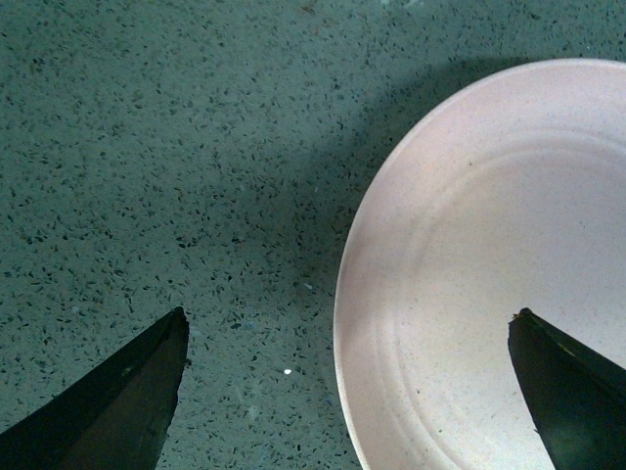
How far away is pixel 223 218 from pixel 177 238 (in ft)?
0.07

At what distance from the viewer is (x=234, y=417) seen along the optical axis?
162mm

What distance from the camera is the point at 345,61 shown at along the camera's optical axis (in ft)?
0.60

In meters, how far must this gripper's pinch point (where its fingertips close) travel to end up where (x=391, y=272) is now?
0.07

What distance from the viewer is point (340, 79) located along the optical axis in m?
0.18

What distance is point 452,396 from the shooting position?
167 millimetres

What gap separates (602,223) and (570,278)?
0.03 metres

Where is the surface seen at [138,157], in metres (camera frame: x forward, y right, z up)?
(0.170, -0.076, 0.037)

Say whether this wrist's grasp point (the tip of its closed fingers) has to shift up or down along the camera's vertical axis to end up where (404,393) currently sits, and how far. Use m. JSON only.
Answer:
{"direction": "down", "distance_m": 0.043}

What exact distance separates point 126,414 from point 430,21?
20.6cm

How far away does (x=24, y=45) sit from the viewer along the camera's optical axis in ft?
0.57

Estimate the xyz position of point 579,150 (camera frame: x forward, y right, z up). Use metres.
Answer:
(0.184, 0.127, 0.043)

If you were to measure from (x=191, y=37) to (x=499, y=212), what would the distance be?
0.536 feet

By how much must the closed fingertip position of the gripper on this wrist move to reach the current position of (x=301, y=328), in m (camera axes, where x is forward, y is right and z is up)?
(0.067, -0.014, -0.016)

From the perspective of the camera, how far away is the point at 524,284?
0.575 feet

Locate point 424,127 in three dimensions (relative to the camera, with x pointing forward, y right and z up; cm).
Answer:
(15.1, 4.3, 4.4)

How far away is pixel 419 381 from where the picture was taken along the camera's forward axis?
167 mm

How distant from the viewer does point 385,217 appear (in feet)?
0.53

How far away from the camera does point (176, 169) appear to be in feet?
0.56

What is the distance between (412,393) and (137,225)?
0.14 meters

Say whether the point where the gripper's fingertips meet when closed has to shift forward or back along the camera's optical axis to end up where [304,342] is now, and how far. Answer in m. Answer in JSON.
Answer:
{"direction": "forward", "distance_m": 0.066}

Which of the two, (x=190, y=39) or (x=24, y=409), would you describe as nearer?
(x=24, y=409)

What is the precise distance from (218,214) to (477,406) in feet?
0.46

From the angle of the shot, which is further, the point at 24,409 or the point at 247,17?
the point at 247,17
